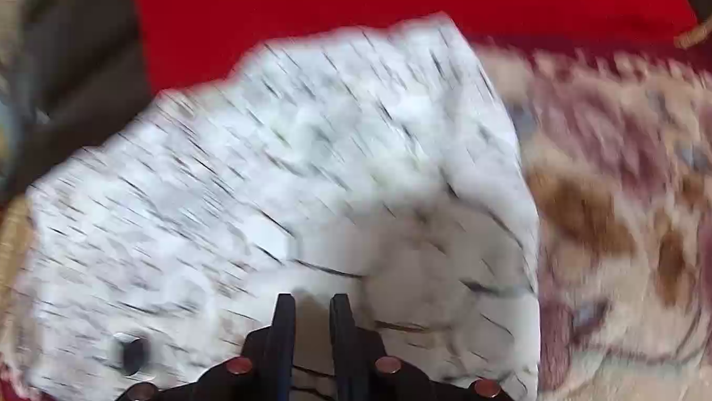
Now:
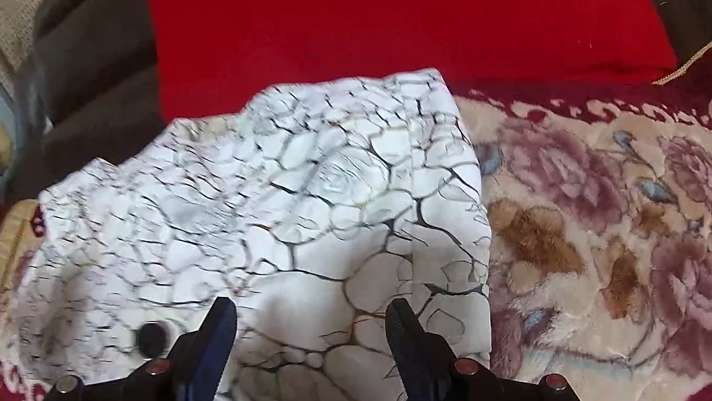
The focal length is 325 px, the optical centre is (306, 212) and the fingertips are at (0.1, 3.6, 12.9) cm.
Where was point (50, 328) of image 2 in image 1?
[42, 336]
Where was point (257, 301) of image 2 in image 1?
[252, 305]
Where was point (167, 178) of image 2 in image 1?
[155, 162]
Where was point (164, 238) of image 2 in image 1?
[150, 231]
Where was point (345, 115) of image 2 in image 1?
[353, 77]
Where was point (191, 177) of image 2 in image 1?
[180, 159]
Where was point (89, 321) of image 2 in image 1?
[75, 330]
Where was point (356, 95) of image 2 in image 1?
[364, 53]
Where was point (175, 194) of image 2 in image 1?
[163, 179]
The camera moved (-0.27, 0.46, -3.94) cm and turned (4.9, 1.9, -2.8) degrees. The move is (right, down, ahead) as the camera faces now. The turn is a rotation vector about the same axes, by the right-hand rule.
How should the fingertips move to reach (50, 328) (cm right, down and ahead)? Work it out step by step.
In image 1: (42, 336)
Lens distortion: too large to triangulate
Estimated depth: about 21.5 cm
Right of the camera: about -23.4 cm
Down from the camera: about 10.6 cm
From the fingertips = (right, down, depth) - fingertips = (-23.4, 10.6, 21.5) - (0.1, 3.6, 12.9) = (-23.5, 7.0, 8.6) cm
If I closed now, would that point be between the fingertips? no
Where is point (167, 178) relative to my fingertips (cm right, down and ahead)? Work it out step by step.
In image 1: (155, 162)
Lens distortion: too large to triangulate
Estimated depth: about 29.5 cm
Right of the camera: about -13.5 cm
Down from the camera: about -3.3 cm
From the fingertips = (right, down, depth) - fingertips = (-13.5, -3.3, 29.5) - (0.1, 3.6, 12.9) = (-13.6, -6.9, 16.6) cm
If I closed now, would that point be between the fingertips? no
